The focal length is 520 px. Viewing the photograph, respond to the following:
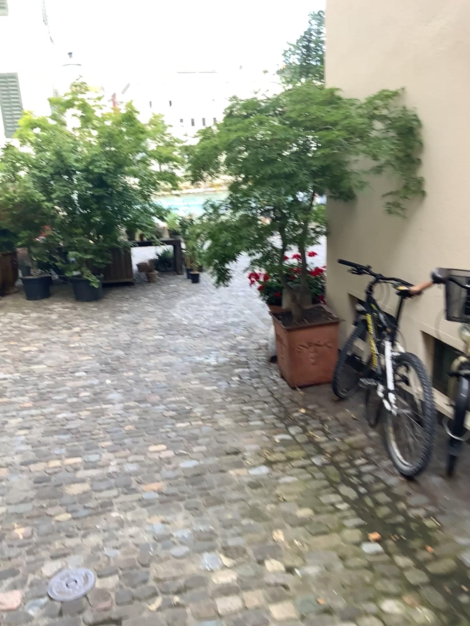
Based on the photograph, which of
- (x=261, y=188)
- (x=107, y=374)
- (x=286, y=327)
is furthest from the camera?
(x=107, y=374)

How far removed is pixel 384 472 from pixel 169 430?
1439mm

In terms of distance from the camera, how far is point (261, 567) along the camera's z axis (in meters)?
2.19

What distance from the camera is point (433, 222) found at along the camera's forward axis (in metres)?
3.17

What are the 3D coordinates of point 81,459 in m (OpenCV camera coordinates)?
(-0.94, 0.94, 3.18)

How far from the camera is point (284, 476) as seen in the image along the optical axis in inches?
114

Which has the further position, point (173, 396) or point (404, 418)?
point (173, 396)

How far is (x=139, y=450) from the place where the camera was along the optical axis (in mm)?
3277

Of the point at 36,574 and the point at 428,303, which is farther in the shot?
the point at 428,303

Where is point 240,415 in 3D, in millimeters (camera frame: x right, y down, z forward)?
(43, 792, 3758)

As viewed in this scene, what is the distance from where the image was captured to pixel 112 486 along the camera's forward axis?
2871 mm

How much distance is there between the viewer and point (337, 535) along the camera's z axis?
2.38 metres

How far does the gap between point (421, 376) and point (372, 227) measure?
1.47m

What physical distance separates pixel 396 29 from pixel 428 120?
706mm

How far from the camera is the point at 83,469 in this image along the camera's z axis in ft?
10.1

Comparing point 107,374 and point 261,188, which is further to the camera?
point 107,374

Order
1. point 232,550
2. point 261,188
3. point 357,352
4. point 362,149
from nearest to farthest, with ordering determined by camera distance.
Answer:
point 232,550, point 362,149, point 261,188, point 357,352

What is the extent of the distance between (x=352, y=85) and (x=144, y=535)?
3.45 metres

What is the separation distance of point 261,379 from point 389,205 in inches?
73.3

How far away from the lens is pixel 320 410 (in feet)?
12.4

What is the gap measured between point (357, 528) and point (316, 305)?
7.93 feet

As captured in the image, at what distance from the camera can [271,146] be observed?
339cm

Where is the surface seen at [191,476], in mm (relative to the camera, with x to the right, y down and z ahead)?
(-243, 964, 2938)
